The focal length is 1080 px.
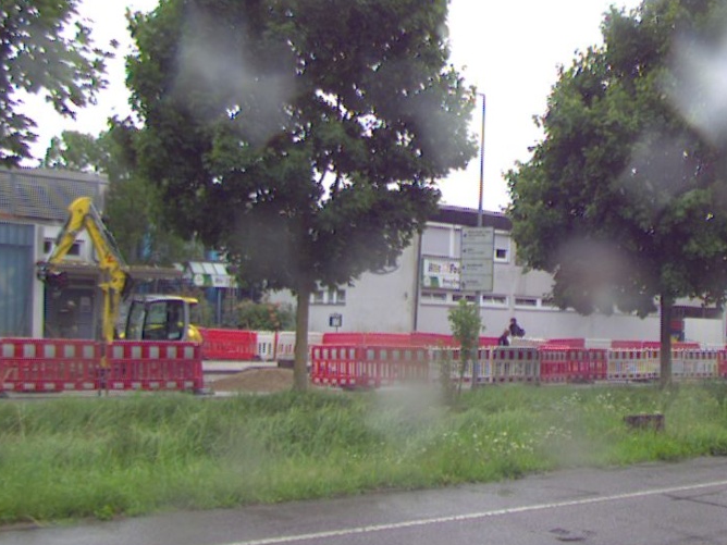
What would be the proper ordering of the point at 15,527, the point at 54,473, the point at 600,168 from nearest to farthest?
the point at 15,527, the point at 54,473, the point at 600,168

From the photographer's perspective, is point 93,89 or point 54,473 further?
point 54,473

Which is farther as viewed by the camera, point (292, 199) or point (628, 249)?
point (628, 249)

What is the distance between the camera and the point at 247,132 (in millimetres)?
18255

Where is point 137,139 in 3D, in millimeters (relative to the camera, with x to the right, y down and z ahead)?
(-3631, -2059, 18054)

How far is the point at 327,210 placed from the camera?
17904 mm

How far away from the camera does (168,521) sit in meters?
7.97

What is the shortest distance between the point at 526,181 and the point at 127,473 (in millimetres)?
17556

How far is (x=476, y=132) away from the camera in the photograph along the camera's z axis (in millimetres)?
21126

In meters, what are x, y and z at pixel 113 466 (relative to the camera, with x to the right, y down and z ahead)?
(-2.22, 1.68, 9.80)

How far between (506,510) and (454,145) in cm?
1168

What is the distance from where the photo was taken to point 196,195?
62.0 ft

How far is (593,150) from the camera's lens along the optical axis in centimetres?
2365

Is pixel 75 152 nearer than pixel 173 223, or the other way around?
pixel 173 223

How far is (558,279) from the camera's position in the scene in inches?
986

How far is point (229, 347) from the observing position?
127 feet

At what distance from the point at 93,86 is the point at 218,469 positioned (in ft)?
11.1

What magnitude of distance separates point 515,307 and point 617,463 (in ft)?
117

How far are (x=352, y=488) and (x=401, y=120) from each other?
37.4 ft

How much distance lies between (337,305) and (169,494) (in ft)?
127

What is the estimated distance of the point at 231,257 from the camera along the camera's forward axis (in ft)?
70.3

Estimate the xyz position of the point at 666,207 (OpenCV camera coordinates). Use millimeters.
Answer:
(6703, -1379, 23547)

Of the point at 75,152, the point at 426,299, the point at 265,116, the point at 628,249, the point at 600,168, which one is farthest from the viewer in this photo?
the point at 75,152
